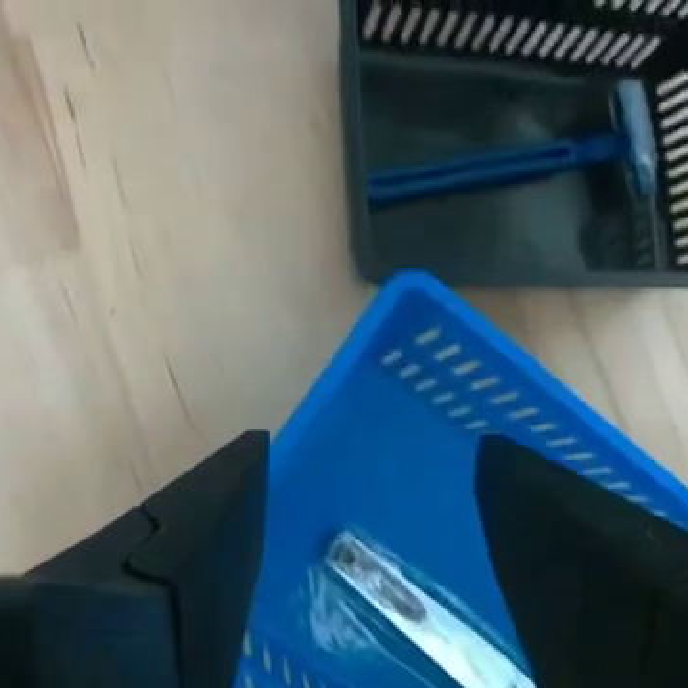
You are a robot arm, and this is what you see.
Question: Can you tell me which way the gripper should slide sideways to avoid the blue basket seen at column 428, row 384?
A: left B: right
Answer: A: left

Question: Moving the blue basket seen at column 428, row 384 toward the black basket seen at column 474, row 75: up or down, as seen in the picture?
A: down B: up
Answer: B: up

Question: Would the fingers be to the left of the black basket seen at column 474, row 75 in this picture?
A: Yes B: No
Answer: A: Yes

